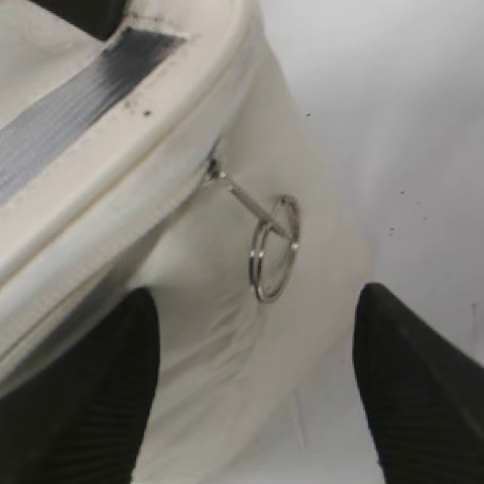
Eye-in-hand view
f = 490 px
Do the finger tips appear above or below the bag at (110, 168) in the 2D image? below
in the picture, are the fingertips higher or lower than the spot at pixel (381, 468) higher
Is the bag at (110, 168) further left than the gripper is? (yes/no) yes
